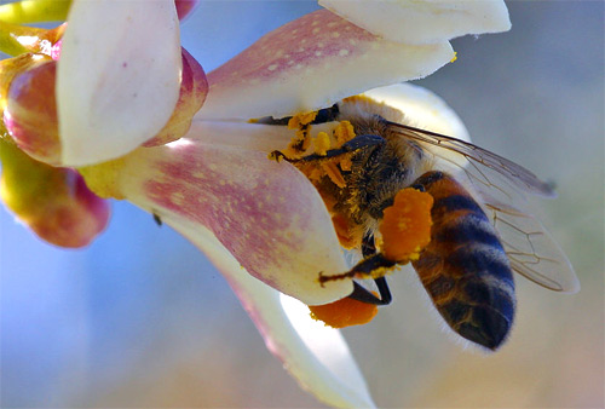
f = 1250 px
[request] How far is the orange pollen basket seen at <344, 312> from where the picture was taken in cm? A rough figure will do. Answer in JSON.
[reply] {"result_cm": 5}
